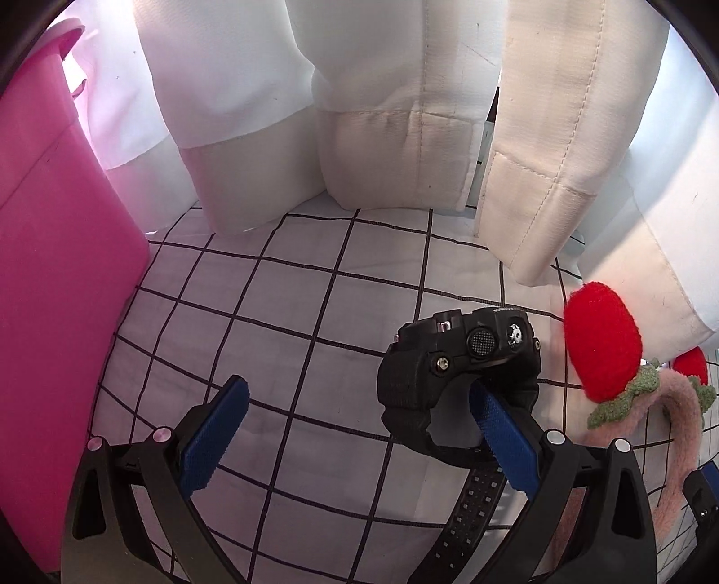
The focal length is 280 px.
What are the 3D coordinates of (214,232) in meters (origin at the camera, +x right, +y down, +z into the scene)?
(-0.100, -0.046, 0.168)

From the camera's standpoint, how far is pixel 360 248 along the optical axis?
156mm

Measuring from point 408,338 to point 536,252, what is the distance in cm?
8.9

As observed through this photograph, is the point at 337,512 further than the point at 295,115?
No

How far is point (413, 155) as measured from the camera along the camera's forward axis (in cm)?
13.1

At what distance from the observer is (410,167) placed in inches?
5.43

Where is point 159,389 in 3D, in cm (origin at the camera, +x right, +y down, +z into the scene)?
(-11.2, 5.0, 11.9)

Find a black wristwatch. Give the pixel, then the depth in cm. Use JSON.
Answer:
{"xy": [458, 373], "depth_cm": 7.6}

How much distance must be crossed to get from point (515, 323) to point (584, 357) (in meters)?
0.07

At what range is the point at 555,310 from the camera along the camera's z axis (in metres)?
0.13

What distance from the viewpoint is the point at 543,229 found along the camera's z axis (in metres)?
0.11

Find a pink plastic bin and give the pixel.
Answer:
(59, 288)

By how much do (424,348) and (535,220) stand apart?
0.281 ft

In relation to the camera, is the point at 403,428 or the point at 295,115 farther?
the point at 295,115

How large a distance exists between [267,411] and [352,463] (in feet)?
0.15

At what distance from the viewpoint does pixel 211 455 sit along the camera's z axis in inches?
2.74

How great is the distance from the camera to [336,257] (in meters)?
0.15

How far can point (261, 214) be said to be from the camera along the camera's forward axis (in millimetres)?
162

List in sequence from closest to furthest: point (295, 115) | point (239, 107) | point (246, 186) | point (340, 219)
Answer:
point (239, 107) → point (295, 115) → point (246, 186) → point (340, 219)
